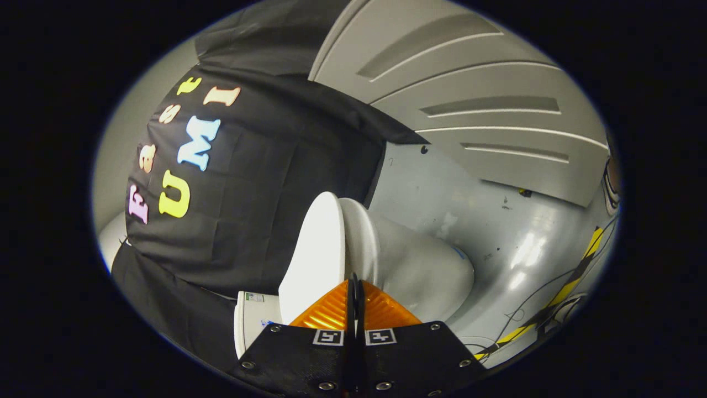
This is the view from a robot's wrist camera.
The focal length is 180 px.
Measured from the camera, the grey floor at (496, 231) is 0.456 meters away.
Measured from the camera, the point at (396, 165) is 1.028 meters away.
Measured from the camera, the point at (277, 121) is 0.911 meters away.
